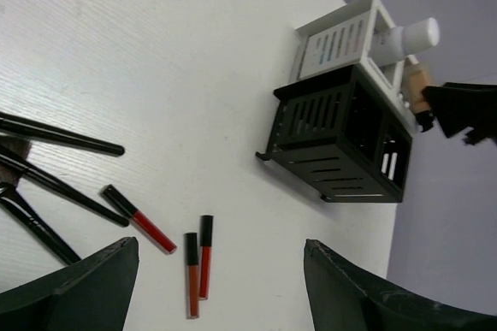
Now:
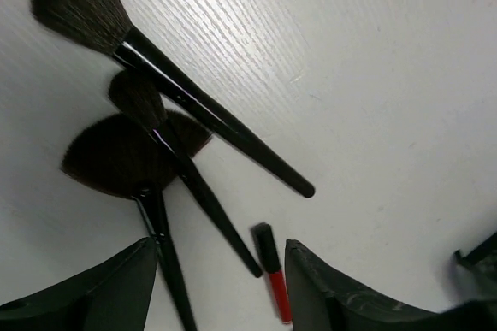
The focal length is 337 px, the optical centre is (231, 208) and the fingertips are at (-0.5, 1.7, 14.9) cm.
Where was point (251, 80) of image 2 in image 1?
[36, 97]
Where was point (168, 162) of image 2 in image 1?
[9, 168]
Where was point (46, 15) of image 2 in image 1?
out of view
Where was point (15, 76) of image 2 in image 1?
out of view
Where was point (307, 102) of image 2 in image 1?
[81, 97]
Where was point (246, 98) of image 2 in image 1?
[40, 110]
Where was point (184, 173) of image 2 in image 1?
[28, 172]
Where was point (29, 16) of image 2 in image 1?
out of view
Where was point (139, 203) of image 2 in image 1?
[5, 203]
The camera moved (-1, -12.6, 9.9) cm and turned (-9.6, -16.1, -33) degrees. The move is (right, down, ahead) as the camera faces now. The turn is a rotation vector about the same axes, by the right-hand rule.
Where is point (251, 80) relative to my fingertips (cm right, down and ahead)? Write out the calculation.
Same point in image 1: (36, 97)
Lens distortion: small
Corrected for the turn = (36, 97) rotated by (9.6, 16.1, 33) degrees = (235, -20)
Shift in y = -20 - 80 = -100 px
Pixels from centre = -20 - 208 = -228 px
Depth = (focal length * move down - pixels from centre * move ahead) / shift = (337 * (-12.6) - (-228) * 9.9) / (-100) = (-4246.2 - (-2257.2)) / (-100) = -1989 / (-100) = 19.9 cm
Right of the camera = (x - centre x) * depth / focal length = (251 - 231) * 19.9 / 337 = 1.2 cm
Down from the camera = (y - centre y) * depth / focal length = (80 - 208) * 19.9 / 337 = -7.6 cm
From the fingertips = (right, down, depth) - fingertips = (1.2, -7.6, 19.9) - (-0.5, 1.7, 14.9) = (1.7, -9.3, 5.0) cm
Between the fingers? no
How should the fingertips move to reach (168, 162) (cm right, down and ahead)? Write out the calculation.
Same point in image 1: (9, 168)
Lens distortion: small
Corrected for the turn = (9, 168) rotated by (9.6, 16.1, 33) degrees = (180, 36)
Shift in y = 36 - 162 = -126 px
Pixels from centre = 36 - 208 = -172 px
Depth = (focal length * move down - pixels from centre * move ahead) / shift = (337 * (-12.6) - (-172) * 9.9) / (-126) = (-4246.2 - (-1702.8)) / (-126) = -2543.4 / (-126) = 20.2 cm
Right of the camera = (x - centre x) * depth / focal length = (168 - 231) * 20.2 / 337 = -3.8 cm
Down from the camera = (y - centre y) * depth / focal length = (162 - 208) * 20.2 / 337 = -2.8 cm
From the fingertips = (right, down, depth) - fingertips = (-3.8, -2.8, 20.2) - (-0.5, 1.7, 14.9) = (-3.3, -4.5, 5.3) cm
Between the fingers? no
